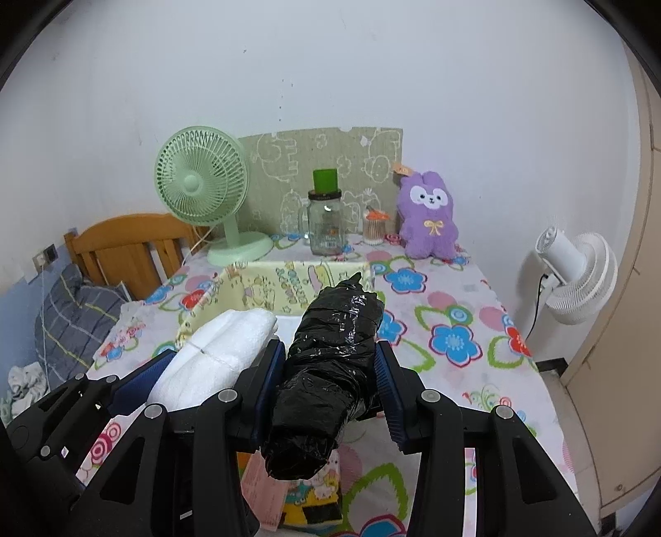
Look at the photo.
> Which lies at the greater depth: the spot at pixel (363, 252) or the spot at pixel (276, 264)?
spot at pixel (363, 252)
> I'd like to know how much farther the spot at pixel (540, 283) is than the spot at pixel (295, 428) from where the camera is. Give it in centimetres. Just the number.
45.9
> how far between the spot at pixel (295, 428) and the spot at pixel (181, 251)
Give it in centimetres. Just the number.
86.7
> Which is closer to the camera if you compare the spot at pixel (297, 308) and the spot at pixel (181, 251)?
spot at pixel (297, 308)
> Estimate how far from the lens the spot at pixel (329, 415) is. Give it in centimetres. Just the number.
7.2
